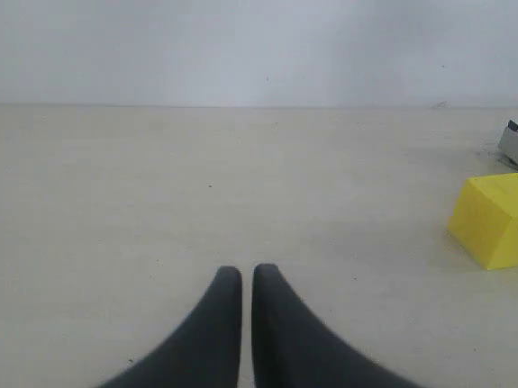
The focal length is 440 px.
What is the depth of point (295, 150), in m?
0.569
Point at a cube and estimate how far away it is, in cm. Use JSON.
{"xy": [499, 219], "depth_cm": 37.2}
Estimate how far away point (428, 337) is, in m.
0.326
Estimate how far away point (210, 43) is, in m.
0.625
